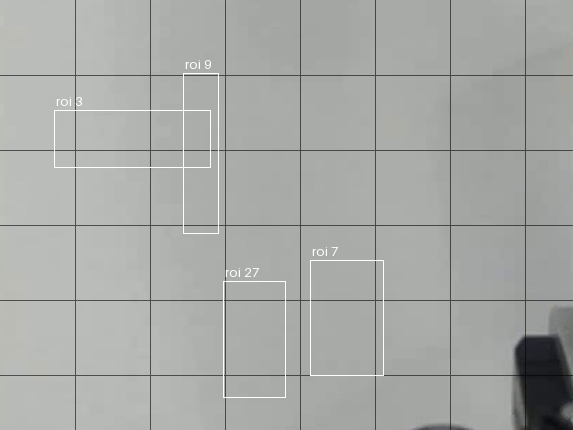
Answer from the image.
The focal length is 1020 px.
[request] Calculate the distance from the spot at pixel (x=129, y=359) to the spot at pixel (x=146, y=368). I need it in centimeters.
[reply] I'd say 0.3 cm.
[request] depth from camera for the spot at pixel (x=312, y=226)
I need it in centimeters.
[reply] Roughly 18.6 cm.
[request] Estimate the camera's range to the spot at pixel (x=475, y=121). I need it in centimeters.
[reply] 17.7 cm or so.
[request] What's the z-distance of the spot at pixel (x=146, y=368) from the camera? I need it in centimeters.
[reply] 19.8 cm, roughly.
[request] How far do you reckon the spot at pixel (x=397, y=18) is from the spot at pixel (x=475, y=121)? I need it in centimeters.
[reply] Around 2.2 cm.
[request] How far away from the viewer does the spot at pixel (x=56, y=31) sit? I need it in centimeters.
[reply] Depth: 19.0 cm.
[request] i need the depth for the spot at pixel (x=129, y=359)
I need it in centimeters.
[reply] Close to 19.9 cm.
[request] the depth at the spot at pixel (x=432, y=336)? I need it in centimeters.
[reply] I'd say 18.5 cm.
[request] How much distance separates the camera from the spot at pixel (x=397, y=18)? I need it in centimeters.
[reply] Roughly 17.7 cm from the viewpoint.
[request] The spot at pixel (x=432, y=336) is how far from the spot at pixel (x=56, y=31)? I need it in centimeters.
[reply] 8.5 cm
